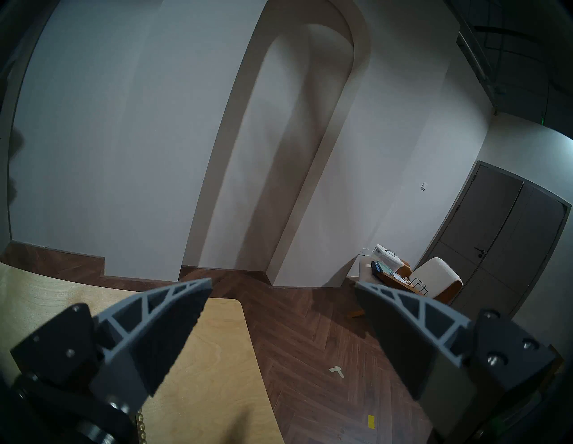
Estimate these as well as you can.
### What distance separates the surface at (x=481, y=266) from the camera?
approx. 7.4 feet

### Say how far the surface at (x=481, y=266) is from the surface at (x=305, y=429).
approx. 8.8 feet

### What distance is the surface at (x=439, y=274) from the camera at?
approx. 5.6 feet

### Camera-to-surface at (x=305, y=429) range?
approx. 2.9 feet

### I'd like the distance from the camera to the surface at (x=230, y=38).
approx. 3.3 feet

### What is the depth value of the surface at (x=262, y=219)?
approx. 5.8 feet

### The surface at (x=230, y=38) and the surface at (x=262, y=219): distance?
approx. 4.0 feet

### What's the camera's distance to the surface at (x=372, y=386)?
approx. 4.1 feet

